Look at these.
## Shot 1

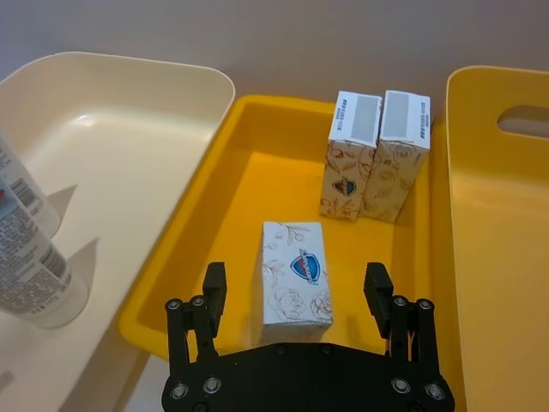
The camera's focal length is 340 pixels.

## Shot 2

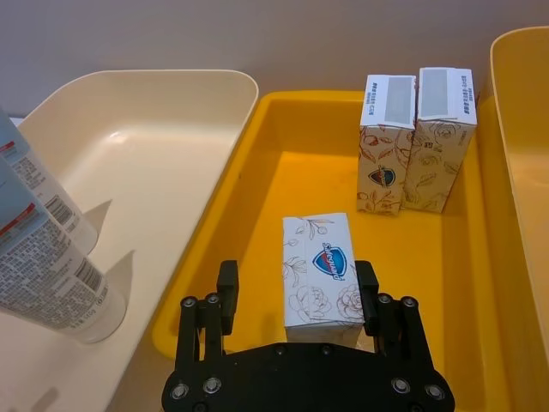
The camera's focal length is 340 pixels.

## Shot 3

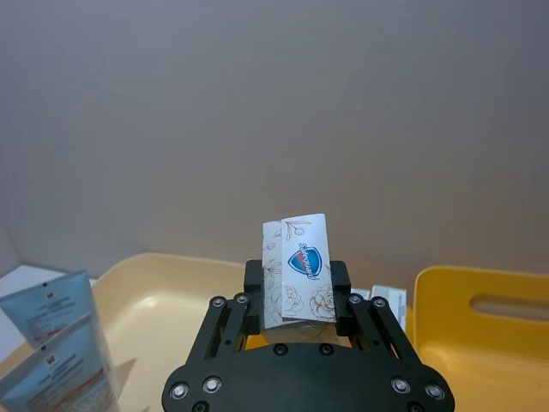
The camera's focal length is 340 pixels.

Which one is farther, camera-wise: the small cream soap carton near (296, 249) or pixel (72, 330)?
pixel (72, 330)
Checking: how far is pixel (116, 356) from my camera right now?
about 45.6 centimetres
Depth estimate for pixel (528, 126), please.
about 28.4 centimetres
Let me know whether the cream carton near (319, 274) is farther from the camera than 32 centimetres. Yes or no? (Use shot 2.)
no
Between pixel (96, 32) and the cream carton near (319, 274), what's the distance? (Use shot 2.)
about 35.9 centimetres
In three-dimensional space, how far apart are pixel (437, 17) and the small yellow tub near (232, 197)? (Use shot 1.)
about 22.9 centimetres
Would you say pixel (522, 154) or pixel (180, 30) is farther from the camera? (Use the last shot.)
pixel (180, 30)
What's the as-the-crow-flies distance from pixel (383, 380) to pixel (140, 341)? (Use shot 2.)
about 13.0 centimetres
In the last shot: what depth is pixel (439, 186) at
about 33.4 centimetres
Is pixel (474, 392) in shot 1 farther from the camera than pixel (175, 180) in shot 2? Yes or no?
no
